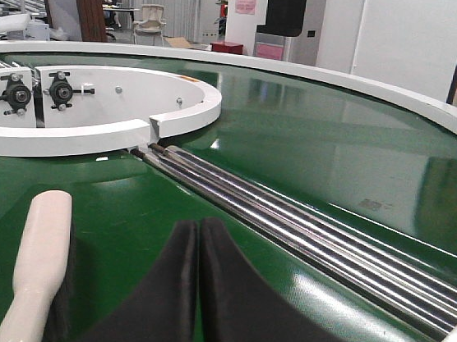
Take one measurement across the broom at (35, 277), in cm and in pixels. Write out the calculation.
Actual size ≈ 3.7 cm
Edges: (13, 271), (61, 285)
Size in pixels = sqrt((61 - 13)^2 + (285 - 271)^2) = 50 px
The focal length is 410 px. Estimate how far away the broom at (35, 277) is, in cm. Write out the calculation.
Distance from the camera = focal length * actual size / size in pixels = 410 * 3.7 / 50 = 30.3 cm
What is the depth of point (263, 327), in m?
0.066
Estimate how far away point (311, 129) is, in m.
0.858
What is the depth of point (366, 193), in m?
0.583
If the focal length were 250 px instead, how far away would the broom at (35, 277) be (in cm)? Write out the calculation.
Distance from the camera = focal length * actual size / size in pixels = 250 * 3.7 / 50 = 18.5 cm
